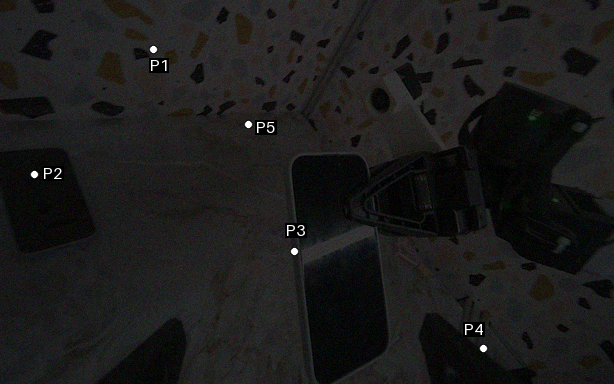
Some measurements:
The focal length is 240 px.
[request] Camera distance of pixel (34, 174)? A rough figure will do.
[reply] It's about 308 mm away.
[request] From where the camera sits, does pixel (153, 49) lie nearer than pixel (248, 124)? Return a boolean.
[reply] true
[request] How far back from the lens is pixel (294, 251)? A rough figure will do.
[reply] Somewhere near 163 mm.
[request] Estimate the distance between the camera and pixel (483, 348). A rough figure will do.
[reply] About 599 mm from the camera.
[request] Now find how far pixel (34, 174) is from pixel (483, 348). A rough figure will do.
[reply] About 921 mm apart.
